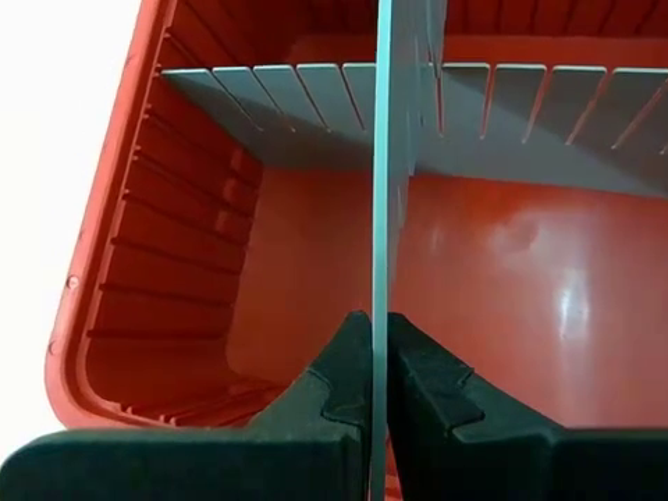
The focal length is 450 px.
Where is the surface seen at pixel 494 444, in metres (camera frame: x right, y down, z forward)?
(0.016, 0.020, 0.046)

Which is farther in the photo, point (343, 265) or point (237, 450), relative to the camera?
point (343, 265)

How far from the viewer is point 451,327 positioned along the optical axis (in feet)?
1.38

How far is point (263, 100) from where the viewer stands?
35.0cm

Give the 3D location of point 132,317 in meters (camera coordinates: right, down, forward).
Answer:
(-0.149, 0.050, 0.333)

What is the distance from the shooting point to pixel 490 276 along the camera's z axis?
16.60 inches

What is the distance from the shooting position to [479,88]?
291 mm

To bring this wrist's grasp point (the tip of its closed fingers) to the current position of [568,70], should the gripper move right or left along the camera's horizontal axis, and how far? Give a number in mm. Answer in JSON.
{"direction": "right", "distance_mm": 124}

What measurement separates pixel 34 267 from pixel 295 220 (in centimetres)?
32.7

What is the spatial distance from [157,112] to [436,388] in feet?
1.06

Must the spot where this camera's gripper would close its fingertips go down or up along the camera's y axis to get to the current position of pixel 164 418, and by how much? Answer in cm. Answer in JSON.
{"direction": "down", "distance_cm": 8.4}

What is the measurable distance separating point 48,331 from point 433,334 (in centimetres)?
43.0

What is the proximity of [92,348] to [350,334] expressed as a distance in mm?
268

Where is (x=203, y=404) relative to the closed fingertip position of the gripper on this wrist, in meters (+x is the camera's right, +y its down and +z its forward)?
(-0.104, 0.091, 0.215)

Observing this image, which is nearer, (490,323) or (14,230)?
(490,323)

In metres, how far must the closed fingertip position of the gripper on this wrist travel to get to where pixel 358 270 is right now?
0.34

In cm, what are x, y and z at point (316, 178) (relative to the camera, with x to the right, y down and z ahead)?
(-1.9, -7.7, 48.4)

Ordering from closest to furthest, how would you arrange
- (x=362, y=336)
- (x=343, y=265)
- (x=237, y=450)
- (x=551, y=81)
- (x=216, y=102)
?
1. (x=237, y=450)
2. (x=362, y=336)
3. (x=551, y=81)
4. (x=216, y=102)
5. (x=343, y=265)

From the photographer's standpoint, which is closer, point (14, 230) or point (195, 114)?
point (195, 114)

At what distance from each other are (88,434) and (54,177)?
62.2 centimetres

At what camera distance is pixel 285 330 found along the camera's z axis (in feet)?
1.51

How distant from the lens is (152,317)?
1.159 ft

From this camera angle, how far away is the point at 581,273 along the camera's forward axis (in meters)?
0.40

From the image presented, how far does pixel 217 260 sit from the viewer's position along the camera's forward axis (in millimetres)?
435

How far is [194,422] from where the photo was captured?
0.28 metres

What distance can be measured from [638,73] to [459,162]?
17.4 centimetres

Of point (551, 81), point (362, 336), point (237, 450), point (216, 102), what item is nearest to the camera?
point (237, 450)
